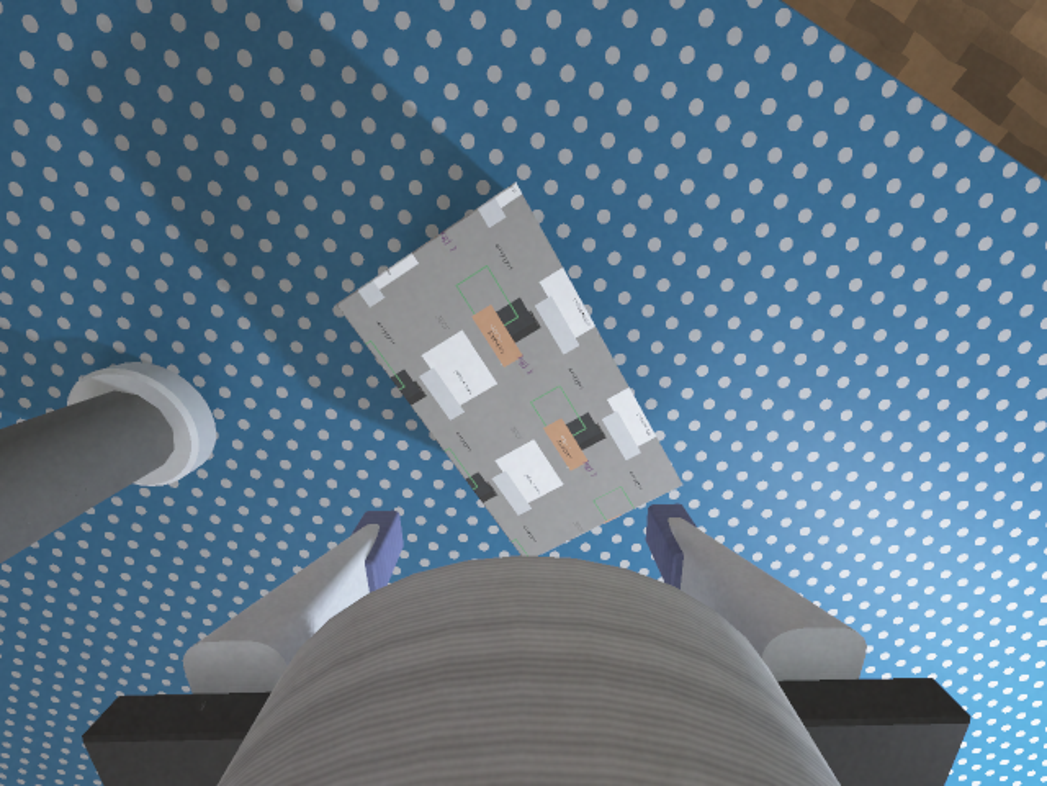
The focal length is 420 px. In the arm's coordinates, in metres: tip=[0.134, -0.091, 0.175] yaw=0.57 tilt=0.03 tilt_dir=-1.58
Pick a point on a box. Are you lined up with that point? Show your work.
Box: pixel (512, 377)
Where the gripper would land: (526, 386)
Offset right in the image ≈ -0.007 m
Offset up in the image ≈ 0.004 m
Image right, in the arm's axes = (cos(yaw), sin(yaw)) = (cos(0.57), sin(0.57)) = (0.842, 0.540)
Image up, in the arm's axes = (-sin(yaw), cos(yaw)) = (-0.540, 0.842)
Move = offset right × image right + offset up × image up = -0.007 × (0.842, 0.540) + 0.004 × (-0.540, 0.842) = (-0.008, 0.000) m
New position = tip + move = (0.134, -0.091) + (-0.008, 0.000) = (0.126, -0.091) m
Distance to move = √((-0.008)² + 0.000²) = 0.008 m
Lined up (within 0.02 m)? 0.008 < 0.02, so yes
